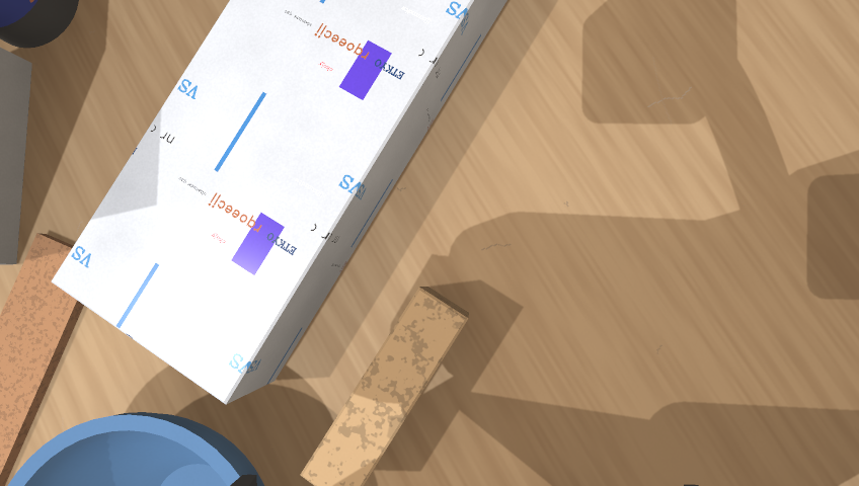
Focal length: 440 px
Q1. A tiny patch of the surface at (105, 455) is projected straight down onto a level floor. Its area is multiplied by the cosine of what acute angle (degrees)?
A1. 57

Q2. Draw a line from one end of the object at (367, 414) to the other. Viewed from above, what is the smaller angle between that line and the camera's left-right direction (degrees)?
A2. 57

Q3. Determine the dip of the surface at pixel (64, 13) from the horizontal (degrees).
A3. 90

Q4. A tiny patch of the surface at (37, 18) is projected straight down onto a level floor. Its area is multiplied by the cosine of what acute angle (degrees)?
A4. 90

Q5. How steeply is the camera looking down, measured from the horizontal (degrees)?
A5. 82

